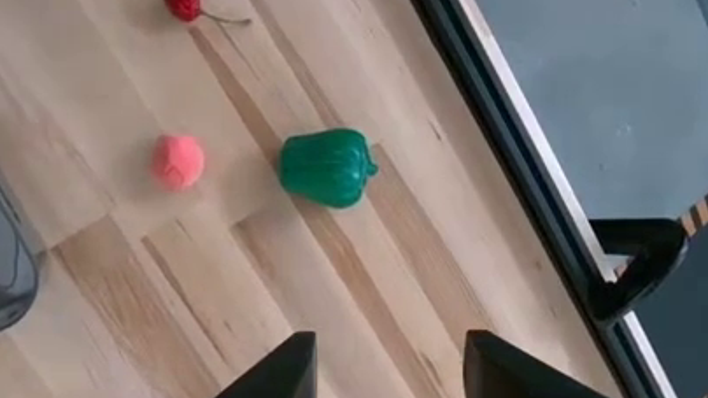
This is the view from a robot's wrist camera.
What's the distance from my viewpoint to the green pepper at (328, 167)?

Roughly 329 mm

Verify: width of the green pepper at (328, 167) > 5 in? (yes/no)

No

